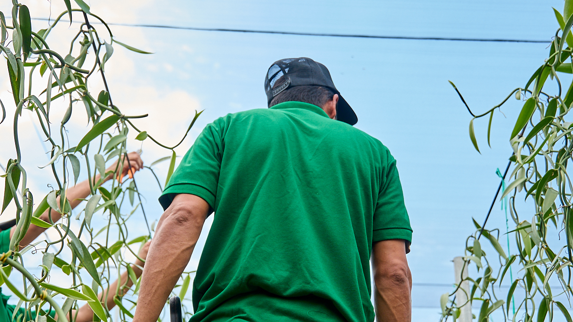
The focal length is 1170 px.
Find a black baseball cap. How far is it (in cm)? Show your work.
Pixel: (305, 80)
Edge pixels: (270, 68), (355, 112)
Span in the image = √((355 - 270)² + (112 - 68)²) = 96 px
Real span ≈ 26.3 cm
Depth = focal length · real span / span in the image = 1170 · 26.3 / 96 = 320.5 cm
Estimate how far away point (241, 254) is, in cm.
274.2
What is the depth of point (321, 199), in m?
2.813
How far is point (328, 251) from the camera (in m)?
2.788
